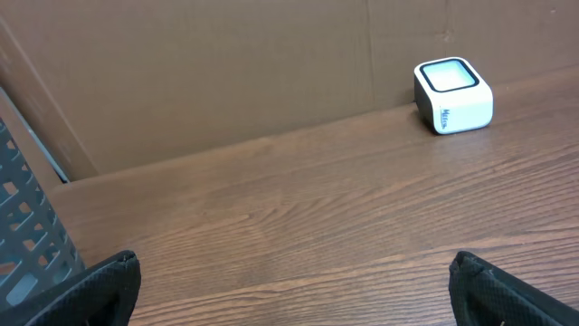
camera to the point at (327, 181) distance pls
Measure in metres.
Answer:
The distance between the lens and the point at (327, 181) is 0.435 m.
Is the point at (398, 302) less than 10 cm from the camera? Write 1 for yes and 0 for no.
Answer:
0
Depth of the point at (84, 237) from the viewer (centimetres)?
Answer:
Along the camera's viewing axis, the point at (84, 237) is 45.2 cm out.
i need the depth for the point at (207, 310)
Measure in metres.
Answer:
Measured from the camera, the point at (207, 310) is 0.290 m away.
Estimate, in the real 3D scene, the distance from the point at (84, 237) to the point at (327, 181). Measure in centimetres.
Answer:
The point at (84, 237) and the point at (327, 181) are 38.5 cm apart.
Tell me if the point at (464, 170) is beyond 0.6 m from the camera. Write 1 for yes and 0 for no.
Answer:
0
